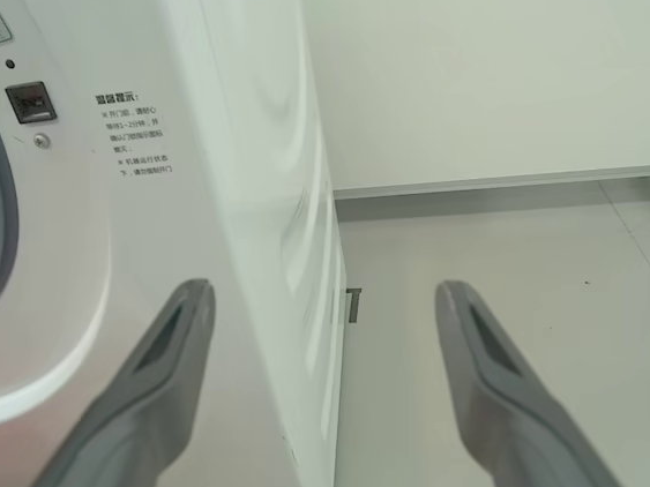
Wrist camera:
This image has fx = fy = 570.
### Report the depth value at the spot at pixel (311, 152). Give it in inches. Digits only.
24.1

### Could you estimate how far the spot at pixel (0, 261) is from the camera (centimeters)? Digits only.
35.0

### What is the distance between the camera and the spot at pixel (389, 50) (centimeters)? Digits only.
86.2

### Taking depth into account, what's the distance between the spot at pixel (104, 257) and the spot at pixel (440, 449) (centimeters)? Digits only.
44.3

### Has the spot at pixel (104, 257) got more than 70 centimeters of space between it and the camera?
No.

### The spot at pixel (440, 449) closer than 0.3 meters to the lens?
No.

